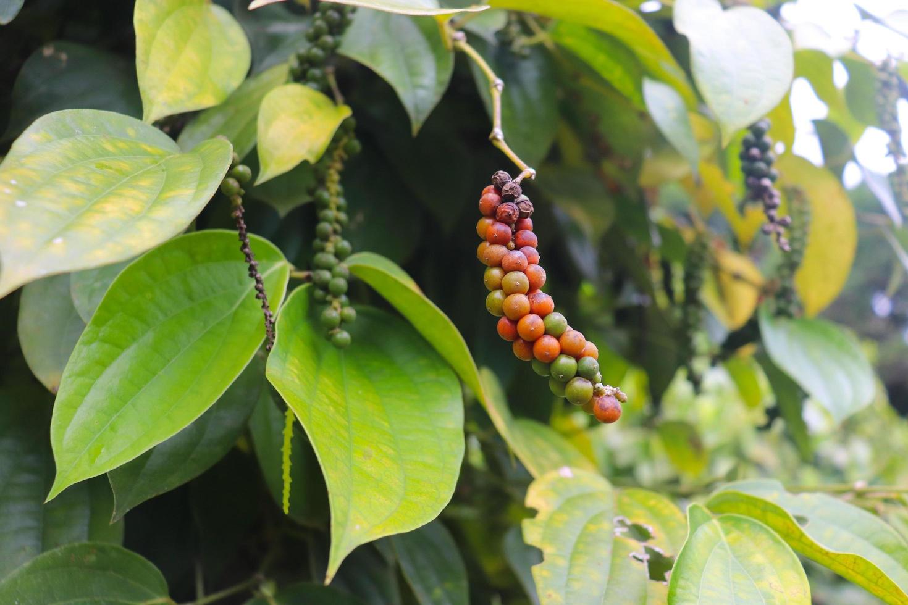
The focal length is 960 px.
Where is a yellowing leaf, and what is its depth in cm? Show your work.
Position in the image: (821, 232)
Opposite edges: (813, 165), (828, 303)
Size in the image = sqrt((828 - 813)^2 + (303 - 165)^2) = 139 px
Actual size ≈ 6.7 cm
Depth = focal length * actual size / size in the image = 960 * 6.7 / 139 = 46.3 cm
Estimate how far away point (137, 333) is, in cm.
27.9
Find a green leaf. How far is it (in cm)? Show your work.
Position in the image: (370, 420)
Opposite edges: (307, 287), (413, 526)
Size in the image = sqrt((413 - 307)^2 + (526 - 287)^2) = 261 px
Actual size ≈ 7.7 cm
Depth = focal length * actual size / size in the image = 960 * 7.7 / 261 = 28.3 cm
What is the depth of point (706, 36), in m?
0.332
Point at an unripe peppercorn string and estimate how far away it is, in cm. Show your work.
Position in the image: (534, 303)
Opposite edges: (483, 189), (599, 421)
Size in the image = sqrt((599 - 483)^2 + (421 - 189)^2) = 259 px
Actual size ≈ 6.9 cm
Depth = focal length * actual size / size in the image = 960 * 6.9 / 259 = 25.6 cm
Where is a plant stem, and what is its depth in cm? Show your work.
Position in the image: (496, 102)
Opposite edges: (461, 32), (523, 179)
Size in the image = sqrt((523 - 461)^2 + (179 - 32)^2) = 160 px
Actual size ≈ 5.1 cm
Depth = focal length * actual size / size in the image = 960 * 5.1 / 160 = 30.6 cm
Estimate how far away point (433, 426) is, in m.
0.292
